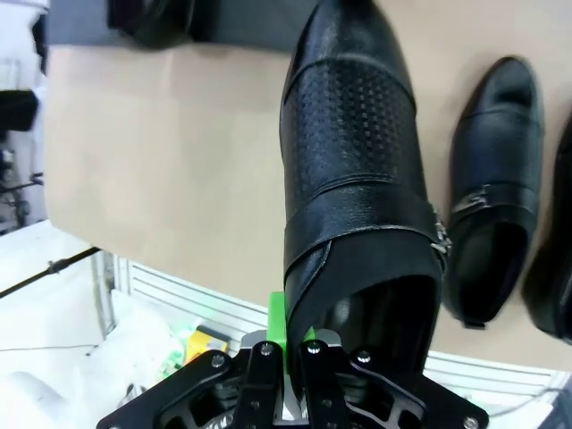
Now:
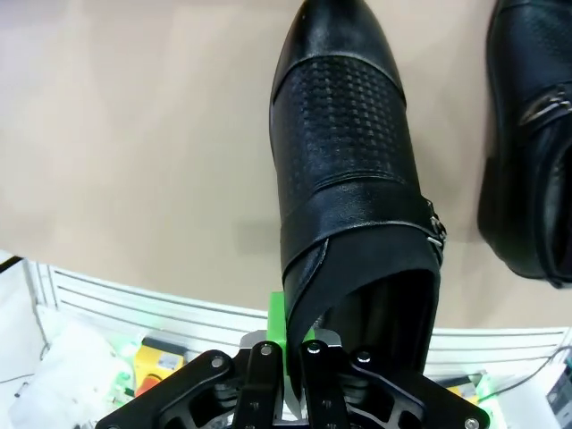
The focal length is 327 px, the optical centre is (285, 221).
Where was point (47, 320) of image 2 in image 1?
[118, 302]
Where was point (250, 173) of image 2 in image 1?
[282, 224]
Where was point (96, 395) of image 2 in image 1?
[152, 364]
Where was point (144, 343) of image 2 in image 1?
[198, 329]
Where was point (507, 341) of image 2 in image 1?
[493, 373]
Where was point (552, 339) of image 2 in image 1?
[539, 379]
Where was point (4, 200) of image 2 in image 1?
[107, 213]
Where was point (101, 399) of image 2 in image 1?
[155, 368]
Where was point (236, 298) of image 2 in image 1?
[267, 301]
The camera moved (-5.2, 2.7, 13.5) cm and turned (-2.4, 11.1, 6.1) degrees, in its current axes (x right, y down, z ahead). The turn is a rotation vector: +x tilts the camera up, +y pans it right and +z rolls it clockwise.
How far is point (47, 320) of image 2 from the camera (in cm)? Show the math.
Match in image 1: (118, 302)
Lens distortion: too large to triangulate
Depth ≈ 47.5 cm
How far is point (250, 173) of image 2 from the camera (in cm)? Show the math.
Match in image 1: (282, 224)
Lens distortion: small
Without the rotation = (282, 224) rotated by (2.4, -11.1, -6.1) degrees = (217, 214)
Disparity in y = 214 - 173 = 41 px
Pixels from centre = 214 - 221 = -7 px
Depth = (focal length × move down - pixels from centre × move ahead) / disparity = (327 × 2.7 - (-7) × 13.5) / 41 = (882.9 - (-94.5)) / 41 = 977.4 / 41 = 23.8 cm
